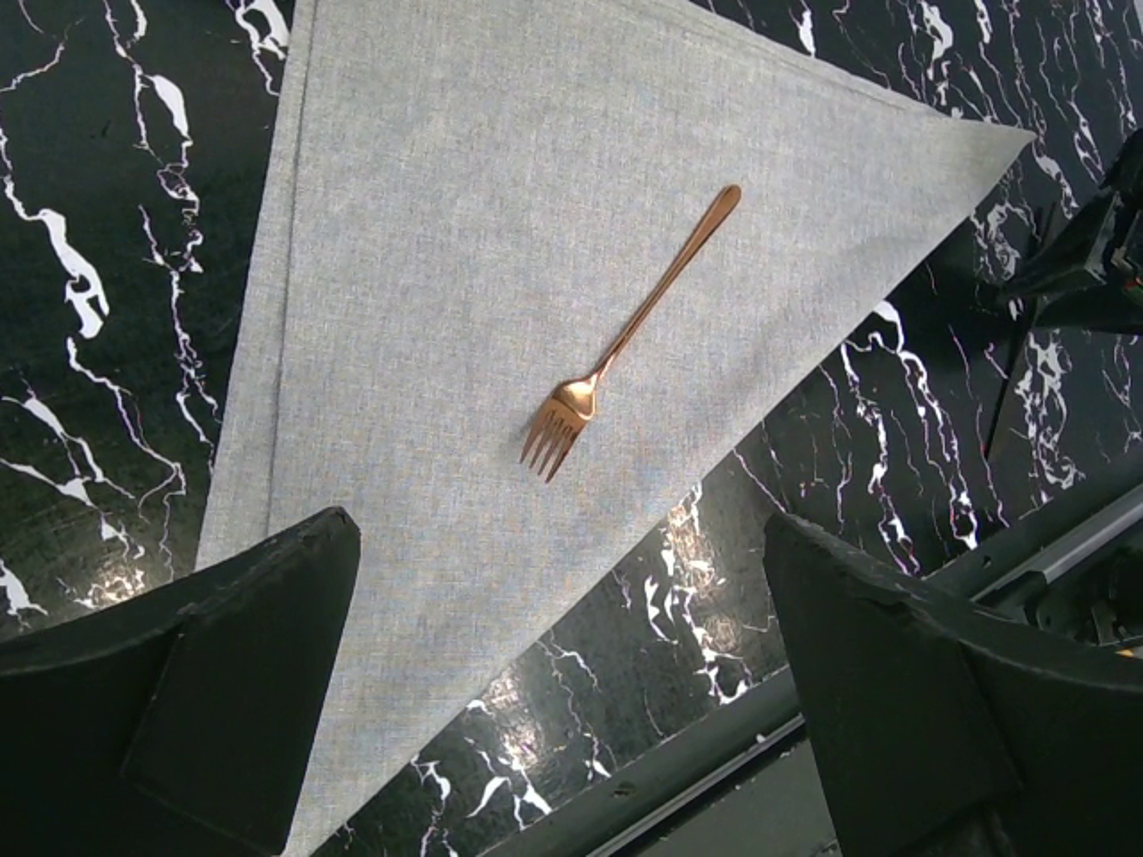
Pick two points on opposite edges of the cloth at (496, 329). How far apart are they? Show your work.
True size ≈ 26.5 cm
Edge pixels: (280, 111), (670, 506)
Size in the image = √((670 − 280)² + (506 − 111)²) = 555 px
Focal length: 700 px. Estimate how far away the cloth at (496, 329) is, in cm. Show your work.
Depth = focal length × true size / size in the image = 700 × 26.5 / 555 = 33.4 cm
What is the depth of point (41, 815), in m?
0.07
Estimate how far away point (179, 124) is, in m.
0.29
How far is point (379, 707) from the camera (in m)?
0.30
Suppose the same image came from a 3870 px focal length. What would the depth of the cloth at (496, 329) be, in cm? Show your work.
Depth = focal length × true size / size in the image = 3870 × 26.5 / 555 = 184.8 cm
